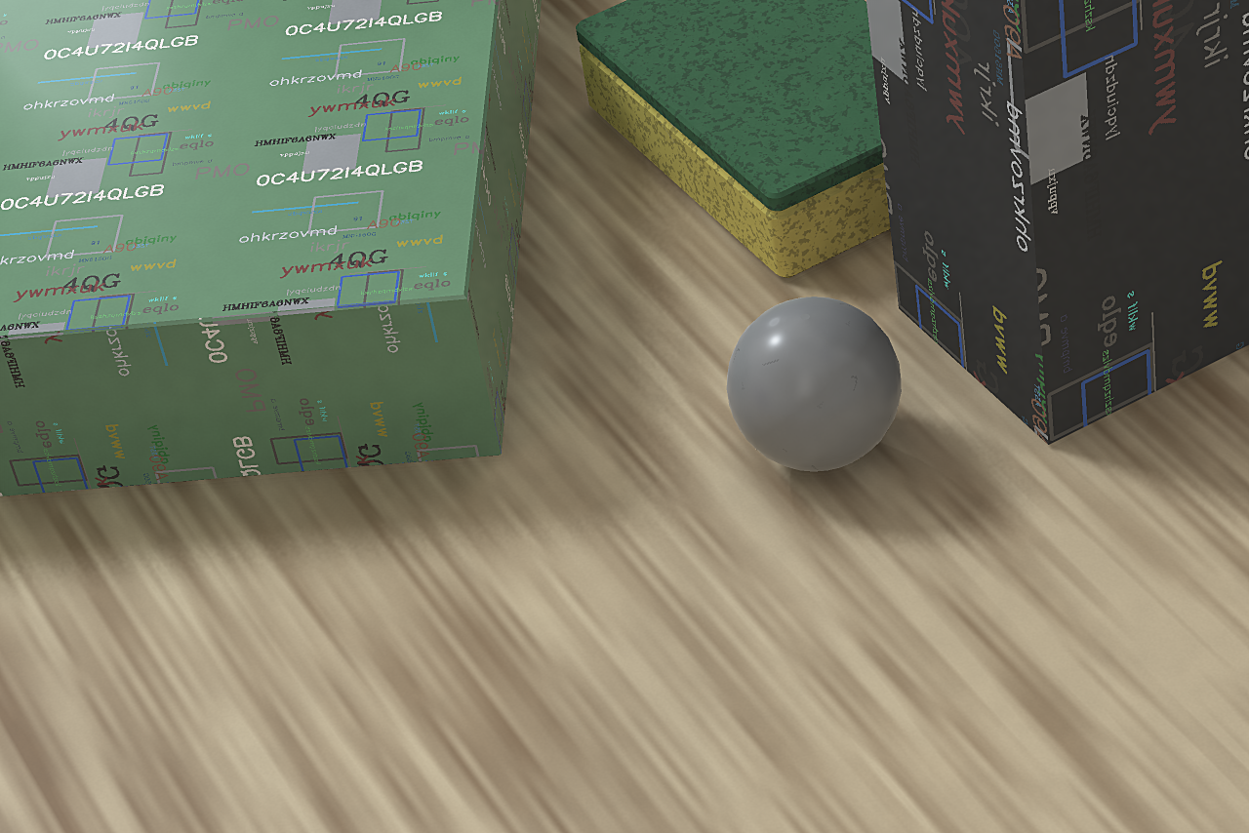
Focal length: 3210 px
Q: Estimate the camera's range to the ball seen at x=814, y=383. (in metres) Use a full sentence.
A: From the viewpoint of this photo, the ball seen at x=814, y=383 is 0.765 m away.
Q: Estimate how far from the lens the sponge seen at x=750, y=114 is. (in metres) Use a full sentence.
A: The sponge seen at x=750, y=114 has a depth from the camera of 0.862 m.
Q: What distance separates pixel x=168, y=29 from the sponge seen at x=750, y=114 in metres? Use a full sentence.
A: The real-world distance between pixel x=168, y=29 and the sponge seen at x=750, y=114 is approximately 0.165 m.
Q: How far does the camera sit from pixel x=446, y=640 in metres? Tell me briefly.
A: Pixel x=446, y=640 sits 0.768 m from the camera.
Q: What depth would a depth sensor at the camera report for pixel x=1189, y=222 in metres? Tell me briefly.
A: The picture puts pixel x=1189, y=222 at a depth of 0.771 m.
